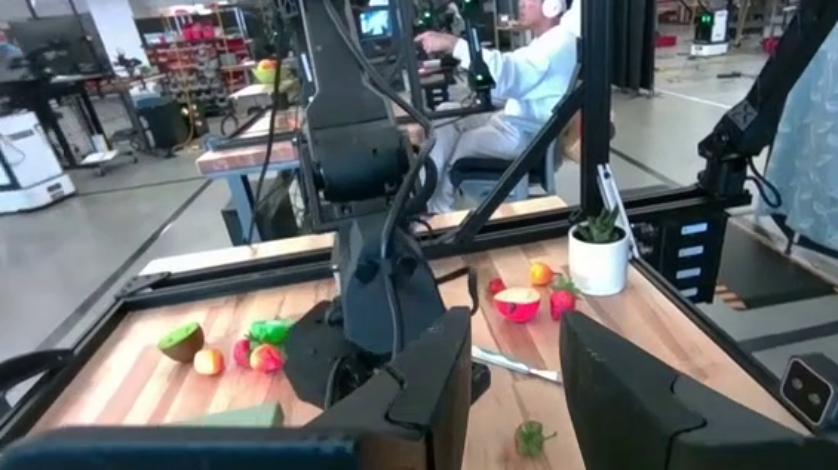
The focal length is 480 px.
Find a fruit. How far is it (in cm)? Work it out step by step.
Position in the image: (518, 300)
Opposite edges: (496, 305), (539, 305)
Apparent size = 539 - 496 = 43 px
Physical size ≈ 5.2 cm
Depth = focal length × physical size / apparent size = 480 × 5.2 / 43 = 58.0 cm
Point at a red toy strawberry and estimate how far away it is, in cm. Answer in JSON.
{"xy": [564, 294], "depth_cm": 57.8}
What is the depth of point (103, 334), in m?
0.641
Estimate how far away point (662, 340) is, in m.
0.528
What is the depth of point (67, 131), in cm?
488.5
